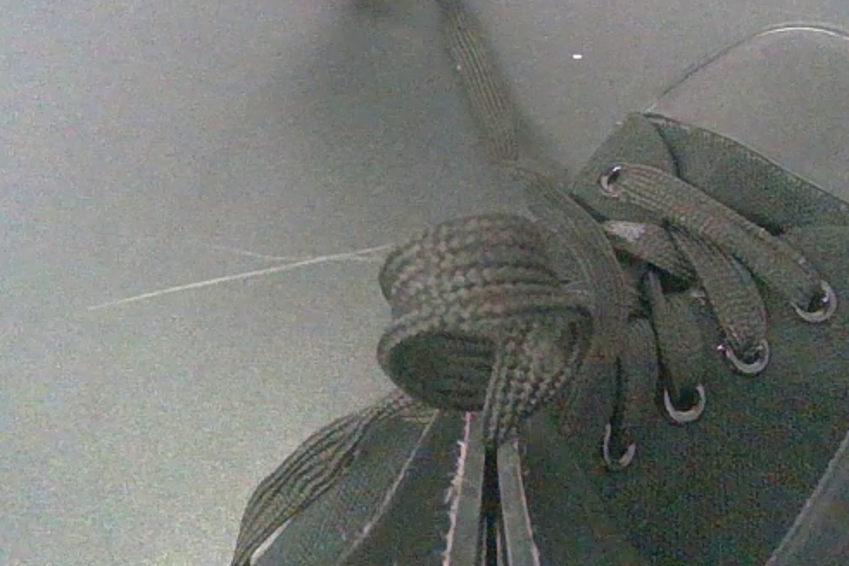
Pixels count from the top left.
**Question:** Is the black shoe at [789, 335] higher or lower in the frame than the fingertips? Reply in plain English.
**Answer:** In the frame, the black shoe at [789, 335] appears higher than the fingertips.

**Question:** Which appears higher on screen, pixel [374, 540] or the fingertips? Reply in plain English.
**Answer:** The fingertips are higher in the picture.

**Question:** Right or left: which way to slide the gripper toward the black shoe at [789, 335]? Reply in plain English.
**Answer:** Right, no doubt.

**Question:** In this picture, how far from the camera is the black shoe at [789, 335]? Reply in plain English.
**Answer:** 0.127m.

